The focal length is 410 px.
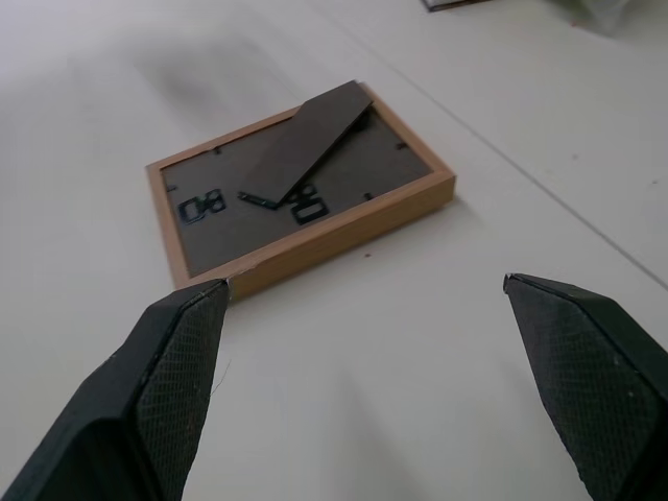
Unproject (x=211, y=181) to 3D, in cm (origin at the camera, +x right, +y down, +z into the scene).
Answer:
(-7.0, -4.1, 24.6)

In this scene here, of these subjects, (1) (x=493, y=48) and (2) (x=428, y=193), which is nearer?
(2) (x=428, y=193)

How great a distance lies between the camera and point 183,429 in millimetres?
71

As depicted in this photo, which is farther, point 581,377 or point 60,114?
point 60,114

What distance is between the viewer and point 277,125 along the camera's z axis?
274mm

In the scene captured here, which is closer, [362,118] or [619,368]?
[619,368]

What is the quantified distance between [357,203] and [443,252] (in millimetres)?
52

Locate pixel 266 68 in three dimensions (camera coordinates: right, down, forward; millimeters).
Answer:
(-54, -158, 355)

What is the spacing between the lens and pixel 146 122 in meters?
0.328

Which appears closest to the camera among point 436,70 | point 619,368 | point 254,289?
point 619,368

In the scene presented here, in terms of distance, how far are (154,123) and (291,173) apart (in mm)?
160

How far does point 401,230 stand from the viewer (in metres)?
0.228

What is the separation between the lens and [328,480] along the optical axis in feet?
0.508

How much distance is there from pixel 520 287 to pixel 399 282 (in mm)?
112

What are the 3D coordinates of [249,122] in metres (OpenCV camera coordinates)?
(-0.059, -0.096, 0.308)

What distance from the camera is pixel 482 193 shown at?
23.5 centimetres

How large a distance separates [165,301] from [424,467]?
12.2 cm

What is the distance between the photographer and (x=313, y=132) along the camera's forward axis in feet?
0.831

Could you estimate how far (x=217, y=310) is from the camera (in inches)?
3.68

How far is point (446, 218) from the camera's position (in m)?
0.228

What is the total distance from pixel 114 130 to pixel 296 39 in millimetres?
180

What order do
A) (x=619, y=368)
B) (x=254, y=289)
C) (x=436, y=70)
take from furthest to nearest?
(x=436, y=70) → (x=254, y=289) → (x=619, y=368)
